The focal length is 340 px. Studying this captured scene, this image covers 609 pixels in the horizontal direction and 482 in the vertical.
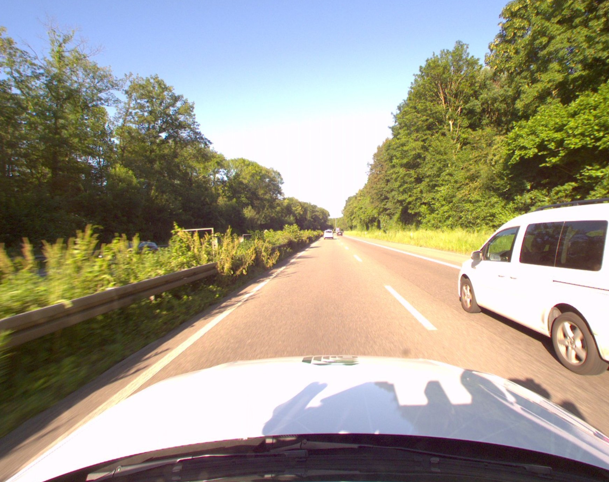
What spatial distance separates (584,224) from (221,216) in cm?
6114

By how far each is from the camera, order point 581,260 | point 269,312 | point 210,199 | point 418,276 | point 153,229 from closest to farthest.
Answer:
point 581,260
point 269,312
point 418,276
point 153,229
point 210,199

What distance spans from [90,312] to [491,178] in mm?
24754

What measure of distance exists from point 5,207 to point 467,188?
3444cm

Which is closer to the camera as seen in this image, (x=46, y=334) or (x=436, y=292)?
(x=46, y=334)

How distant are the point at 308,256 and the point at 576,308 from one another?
18449 millimetres

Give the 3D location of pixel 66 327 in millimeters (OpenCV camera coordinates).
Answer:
(-2730, 975, 4133)

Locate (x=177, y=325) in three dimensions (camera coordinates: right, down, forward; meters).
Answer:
(-2.08, 1.36, 5.80)

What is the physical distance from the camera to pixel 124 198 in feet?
107

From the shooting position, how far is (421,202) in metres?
40.8

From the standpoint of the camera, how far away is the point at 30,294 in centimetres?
475

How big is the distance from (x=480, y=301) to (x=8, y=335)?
6235 mm

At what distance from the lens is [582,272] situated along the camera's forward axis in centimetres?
325

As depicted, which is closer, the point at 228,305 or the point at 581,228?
the point at 581,228

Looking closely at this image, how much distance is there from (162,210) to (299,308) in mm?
36918

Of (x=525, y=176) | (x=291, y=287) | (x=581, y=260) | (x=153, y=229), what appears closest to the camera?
(x=581, y=260)

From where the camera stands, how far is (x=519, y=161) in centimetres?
1926

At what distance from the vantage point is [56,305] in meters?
4.32

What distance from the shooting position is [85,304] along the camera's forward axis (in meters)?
4.42

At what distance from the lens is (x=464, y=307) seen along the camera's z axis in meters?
6.65

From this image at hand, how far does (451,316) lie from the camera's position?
19.6 ft

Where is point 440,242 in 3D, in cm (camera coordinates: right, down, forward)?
(1046, 9, 2540)

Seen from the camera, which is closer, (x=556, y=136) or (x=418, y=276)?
(x=418, y=276)
